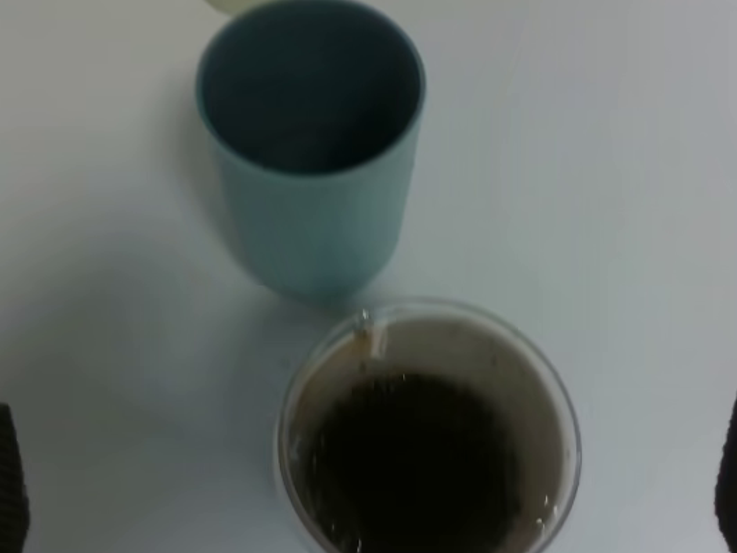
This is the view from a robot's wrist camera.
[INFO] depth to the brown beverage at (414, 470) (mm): 249
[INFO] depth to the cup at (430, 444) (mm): 253
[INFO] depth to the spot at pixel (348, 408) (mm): 259
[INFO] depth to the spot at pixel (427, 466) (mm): 249
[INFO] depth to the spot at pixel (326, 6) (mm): 278
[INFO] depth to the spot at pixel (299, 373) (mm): 225
